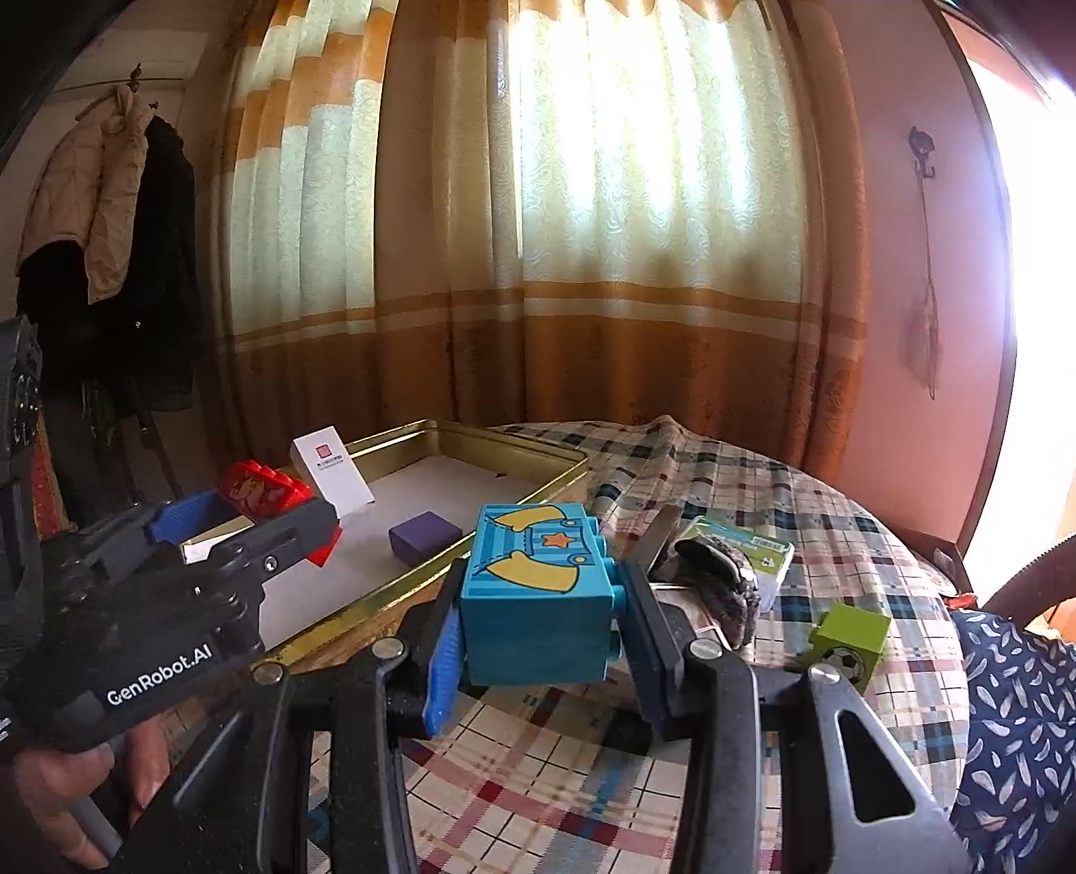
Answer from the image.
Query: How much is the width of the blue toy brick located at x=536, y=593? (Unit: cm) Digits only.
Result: 3.8
